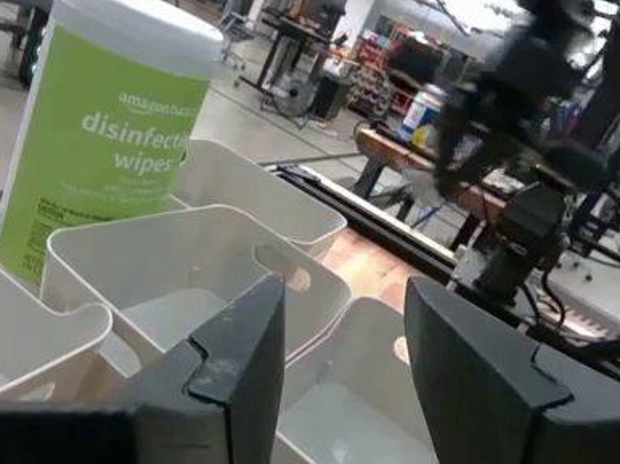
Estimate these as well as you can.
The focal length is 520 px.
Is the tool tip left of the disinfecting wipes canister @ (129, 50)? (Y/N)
N
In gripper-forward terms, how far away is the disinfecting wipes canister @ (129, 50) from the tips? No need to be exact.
21 cm
